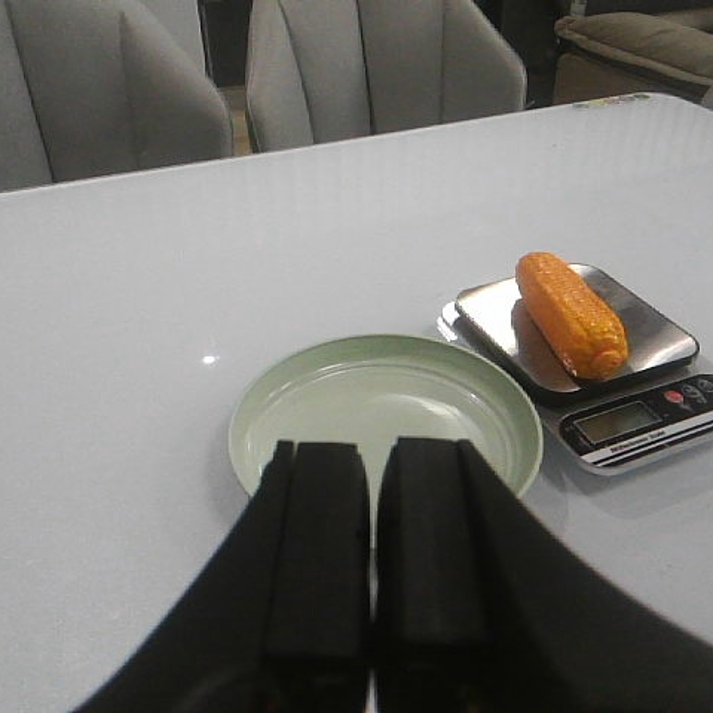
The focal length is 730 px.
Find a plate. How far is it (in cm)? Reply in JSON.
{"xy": [372, 389], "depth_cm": 52.4}
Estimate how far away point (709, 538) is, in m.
0.425
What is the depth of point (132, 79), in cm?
107.8
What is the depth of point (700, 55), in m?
1.622
